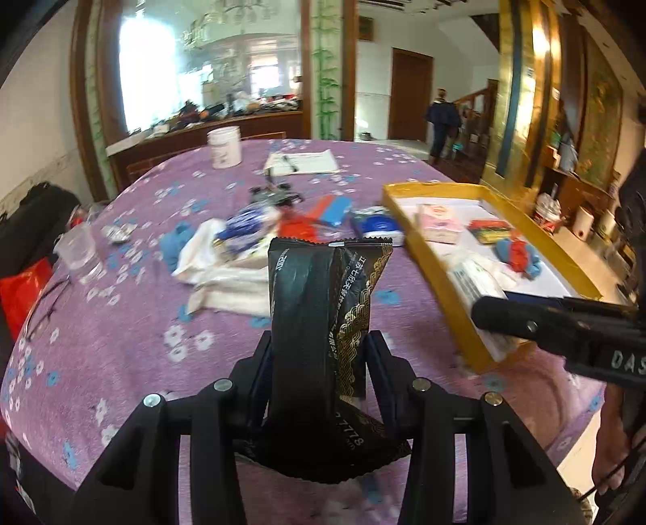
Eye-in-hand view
Question: Estimate how far from the lens the blue cloth at (174, 242) is. Measure in centimeters.
Answer: 25.6 centimetres.

Question: Of point (223, 388) and point (408, 291), which sits deeper in the scene?
Answer: Point (408, 291).

Question: From this vantage point, how far off is point (212, 72) (centimeters)?
Answer: 100.4 centimetres.

Question: What's the z-distance of point (122, 312) from the camera (centimeters)?
Answer: 22.1 centimetres.

Question: Can you tell how far point (449, 378) is from the camera (centimeters)?
Answer: 17.1 centimetres.

Question: i need the depth for point (239, 185)
Measure in centimeters.
Answer: 49.2 centimetres.

Question: Find the distance between point (480, 113) and the camera. Measure in centimeters.
Answer: 249.6 centimetres.

